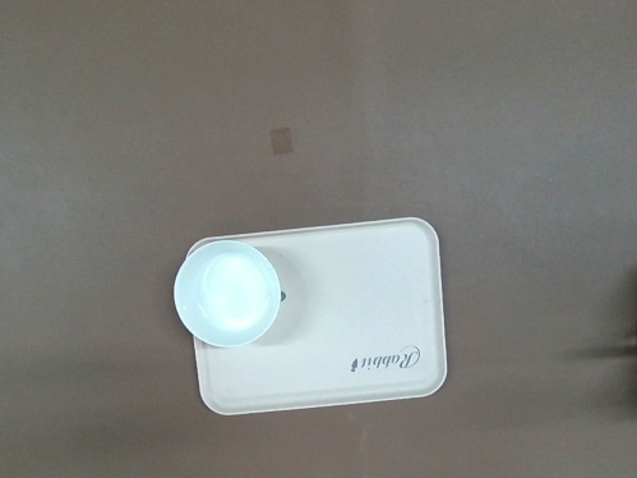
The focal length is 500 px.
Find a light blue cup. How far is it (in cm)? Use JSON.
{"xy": [226, 286], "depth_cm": 58.6}
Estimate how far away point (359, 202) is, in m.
0.592
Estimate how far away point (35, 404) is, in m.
0.623
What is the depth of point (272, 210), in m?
0.595
